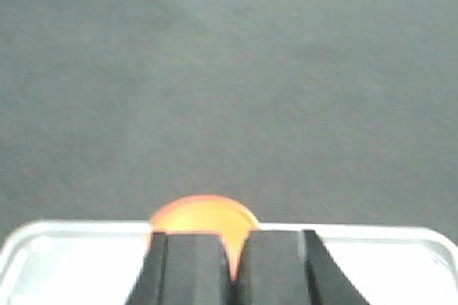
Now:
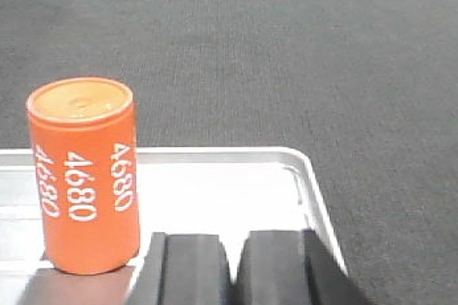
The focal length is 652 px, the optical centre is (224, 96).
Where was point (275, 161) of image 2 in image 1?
[423, 247]
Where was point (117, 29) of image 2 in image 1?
[231, 37]
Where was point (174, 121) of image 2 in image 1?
[297, 176]
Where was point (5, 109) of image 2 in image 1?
[118, 154]
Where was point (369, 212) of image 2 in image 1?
out of view
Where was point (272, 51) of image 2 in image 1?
[406, 68]
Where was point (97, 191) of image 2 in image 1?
out of view
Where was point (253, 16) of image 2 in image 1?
[383, 15]
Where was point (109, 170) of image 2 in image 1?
out of view
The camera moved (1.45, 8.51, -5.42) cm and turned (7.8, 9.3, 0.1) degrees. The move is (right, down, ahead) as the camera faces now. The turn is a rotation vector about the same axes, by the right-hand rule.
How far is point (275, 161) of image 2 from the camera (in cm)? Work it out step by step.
Match in image 1: (423, 247)
Lens distortion: small
Without the rotation = (423, 247) rotated by (-7.8, -9.3, -0.1) degrees = (318, 337)
Parallax in y = 337 − 161 = 176 px
Pixels from centre = 337 − 96 = 241 px
Depth = (focal length × move down − pixels from centre × move ahead) / parallax = (652 × 8.51 − 241 × (-5.42)) / 176 = (5548.52 − (-1306.22)) / 176 = 6854.74 / 176 = 38.9 cm
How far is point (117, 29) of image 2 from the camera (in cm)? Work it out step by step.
Match in image 1: (231, 37)
Lens distortion: small
Without the rotation = (231, 37) rotated by (-7.8, -9.3, -0.1) degrees = (124, 126)
Parallax in y = 126 − 29 = 97 px
Pixels from centre = 126 − 96 = 30 px
Depth = (focal length × move down − pixels from centre × move ahead) / parallax = (652 × 8.51 − 30 × (-5.42)) / 97 = (5548.52 − (-162.6)) / 97 = 5711.12 / 97 = 58.9 cm
